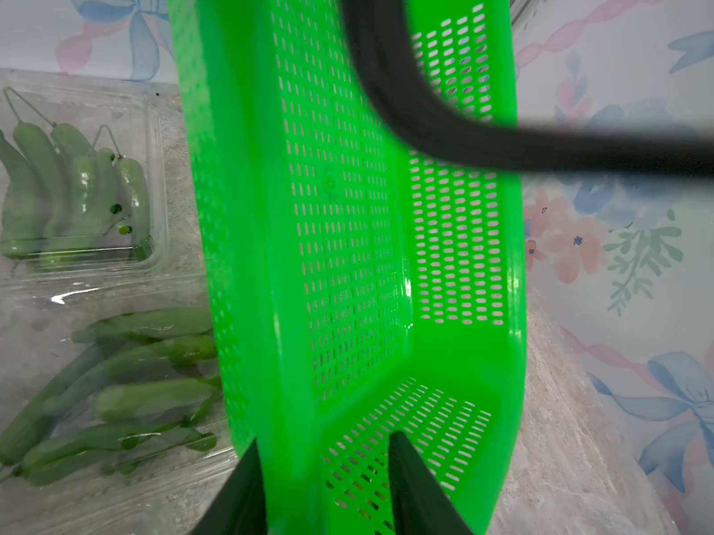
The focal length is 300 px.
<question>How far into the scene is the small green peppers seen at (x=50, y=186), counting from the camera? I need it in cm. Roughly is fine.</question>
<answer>22 centimetres</answer>
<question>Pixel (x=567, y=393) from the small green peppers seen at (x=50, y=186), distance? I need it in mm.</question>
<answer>590 millimetres</answer>
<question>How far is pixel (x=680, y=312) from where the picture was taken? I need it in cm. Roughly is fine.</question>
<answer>40 centimetres</answer>
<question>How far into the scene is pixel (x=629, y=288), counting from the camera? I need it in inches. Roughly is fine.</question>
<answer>17 inches</answer>
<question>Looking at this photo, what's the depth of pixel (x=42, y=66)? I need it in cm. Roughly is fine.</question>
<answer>32 centimetres</answer>
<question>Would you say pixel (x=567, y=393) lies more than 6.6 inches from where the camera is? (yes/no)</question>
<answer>yes</answer>
